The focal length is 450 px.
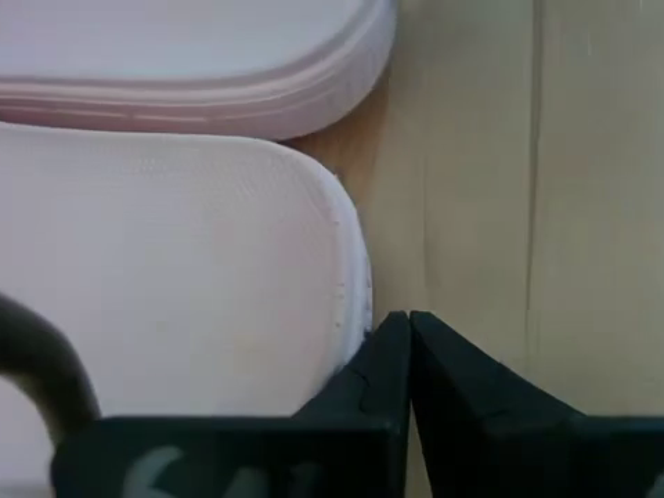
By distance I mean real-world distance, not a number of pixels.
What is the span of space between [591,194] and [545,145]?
1.9 centimetres

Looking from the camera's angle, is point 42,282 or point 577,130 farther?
point 577,130

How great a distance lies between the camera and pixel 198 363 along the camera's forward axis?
0.300 feet

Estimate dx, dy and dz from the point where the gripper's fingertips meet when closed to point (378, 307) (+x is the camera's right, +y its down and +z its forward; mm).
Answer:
(-7, -5, 6)

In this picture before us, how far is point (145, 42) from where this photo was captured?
0.119 m

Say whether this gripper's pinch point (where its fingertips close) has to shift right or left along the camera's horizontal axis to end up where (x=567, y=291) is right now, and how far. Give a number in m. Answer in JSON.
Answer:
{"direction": "right", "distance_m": 0.041}

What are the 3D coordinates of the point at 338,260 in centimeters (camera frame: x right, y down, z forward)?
(0.1, 0.2, 9.0)

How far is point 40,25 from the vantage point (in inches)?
5.04

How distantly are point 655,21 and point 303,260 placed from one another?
0.141 m

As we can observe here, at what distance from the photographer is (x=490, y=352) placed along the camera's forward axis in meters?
0.107

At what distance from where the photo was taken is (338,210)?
0.307 feet

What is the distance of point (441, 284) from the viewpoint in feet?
0.375

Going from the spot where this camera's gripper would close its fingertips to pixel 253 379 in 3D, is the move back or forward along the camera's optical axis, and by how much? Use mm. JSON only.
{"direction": "back", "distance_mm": 21}

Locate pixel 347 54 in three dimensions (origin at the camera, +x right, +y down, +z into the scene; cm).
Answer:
(0.4, -4.7, 10.8)

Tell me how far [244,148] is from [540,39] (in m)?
0.104

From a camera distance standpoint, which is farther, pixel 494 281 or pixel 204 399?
pixel 494 281

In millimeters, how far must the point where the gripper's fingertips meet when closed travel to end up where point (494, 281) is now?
26

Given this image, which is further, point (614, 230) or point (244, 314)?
point (614, 230)

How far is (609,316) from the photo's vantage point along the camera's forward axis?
0.346 feet

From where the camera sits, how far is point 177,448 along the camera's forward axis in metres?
0.035

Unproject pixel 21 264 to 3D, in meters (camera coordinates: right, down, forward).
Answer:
(-0.070, 0.004, 0.106)

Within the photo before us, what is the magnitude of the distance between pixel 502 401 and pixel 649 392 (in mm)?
65

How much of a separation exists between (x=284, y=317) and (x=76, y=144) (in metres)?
0.070

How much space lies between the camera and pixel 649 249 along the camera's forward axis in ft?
0.360

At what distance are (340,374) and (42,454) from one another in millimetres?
65
